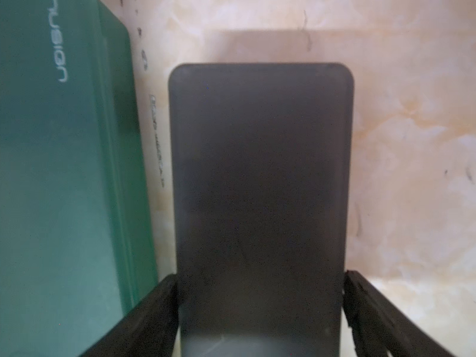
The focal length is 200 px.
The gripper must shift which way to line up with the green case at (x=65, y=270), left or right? My answer: left.
